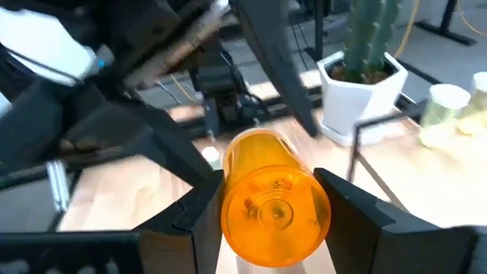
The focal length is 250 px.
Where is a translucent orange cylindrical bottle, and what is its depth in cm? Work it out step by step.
Location: (276, 211)
Edges: (224, 235), (306, 168)
Size in pixels = √((306 - 224)² + (235 - 168)²) = 106 px
Actual size ≈ 3.7 cm
Distance from the camera = focal length × actual size / size in pixels = 250 × 3.7 / 106 = 8.7 cm
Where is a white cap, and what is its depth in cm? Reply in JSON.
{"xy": [450, 96], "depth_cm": 22.2}
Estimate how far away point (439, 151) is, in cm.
25.1
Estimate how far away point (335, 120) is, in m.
0.46
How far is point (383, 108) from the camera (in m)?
0.42
